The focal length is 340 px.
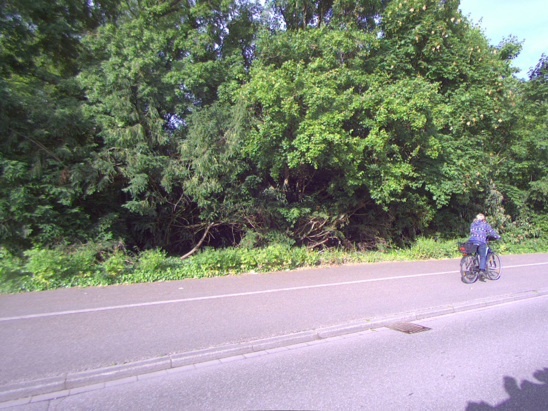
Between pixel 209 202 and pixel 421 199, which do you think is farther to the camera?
pixel 421 199

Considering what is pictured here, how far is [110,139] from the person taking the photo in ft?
29.4

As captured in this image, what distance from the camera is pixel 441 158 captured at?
12.1m

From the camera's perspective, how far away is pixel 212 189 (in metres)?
11.2

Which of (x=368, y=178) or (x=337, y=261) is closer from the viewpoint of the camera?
(x=337, y=261)

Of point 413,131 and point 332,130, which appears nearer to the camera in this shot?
point 332,130

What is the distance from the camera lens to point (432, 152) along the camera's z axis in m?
10.7

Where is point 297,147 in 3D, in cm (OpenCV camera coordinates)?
(68, -158, 958)

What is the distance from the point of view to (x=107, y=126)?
863 cm

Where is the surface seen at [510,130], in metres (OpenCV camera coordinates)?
(12.74, -3.88, 17.71)

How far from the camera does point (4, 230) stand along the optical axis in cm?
771

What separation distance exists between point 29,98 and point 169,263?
5.07 metres

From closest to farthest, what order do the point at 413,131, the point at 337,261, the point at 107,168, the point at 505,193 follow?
1. the point at 107,168
2. the point at 337,261
3. the point at 413,131
4. the point at 505,193

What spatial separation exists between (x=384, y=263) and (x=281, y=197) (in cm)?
411

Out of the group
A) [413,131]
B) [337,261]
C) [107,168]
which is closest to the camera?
[107,168]

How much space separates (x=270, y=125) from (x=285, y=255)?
11.3 feet

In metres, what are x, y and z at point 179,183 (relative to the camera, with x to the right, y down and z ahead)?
(-2.64, -0.60, 9.60)

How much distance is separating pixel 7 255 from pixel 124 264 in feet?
8.03

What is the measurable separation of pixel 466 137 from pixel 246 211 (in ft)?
28.5

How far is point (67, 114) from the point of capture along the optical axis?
27.9ft

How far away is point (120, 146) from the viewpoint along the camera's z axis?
910 cm

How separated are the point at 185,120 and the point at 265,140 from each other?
91.0 inches

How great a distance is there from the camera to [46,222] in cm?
811
